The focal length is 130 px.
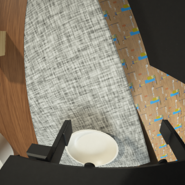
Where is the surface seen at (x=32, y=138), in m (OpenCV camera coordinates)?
(-0.119, 0.088, 0.223)

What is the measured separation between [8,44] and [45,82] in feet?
0.289

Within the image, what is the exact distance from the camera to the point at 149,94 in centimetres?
100.9

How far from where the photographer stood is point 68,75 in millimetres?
172

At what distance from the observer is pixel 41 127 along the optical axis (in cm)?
21.0

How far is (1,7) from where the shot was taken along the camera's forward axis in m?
0.144

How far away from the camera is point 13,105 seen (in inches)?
7.93

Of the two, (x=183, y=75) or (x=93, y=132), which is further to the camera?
(x=183, y=75)

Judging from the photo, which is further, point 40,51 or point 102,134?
point 102,134

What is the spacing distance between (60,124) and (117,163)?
133 millimetres

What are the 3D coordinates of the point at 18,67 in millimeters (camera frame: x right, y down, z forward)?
(-114, -38, 175)

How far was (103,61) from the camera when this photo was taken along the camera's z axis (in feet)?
0.527

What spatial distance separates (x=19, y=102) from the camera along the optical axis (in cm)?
19.7

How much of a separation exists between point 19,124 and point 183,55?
54.1 cm

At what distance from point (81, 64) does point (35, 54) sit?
0.227ft

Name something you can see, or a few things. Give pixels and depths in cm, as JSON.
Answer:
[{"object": "bowl", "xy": [92, 147], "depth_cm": 20.8}]

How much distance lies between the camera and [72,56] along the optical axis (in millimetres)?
163
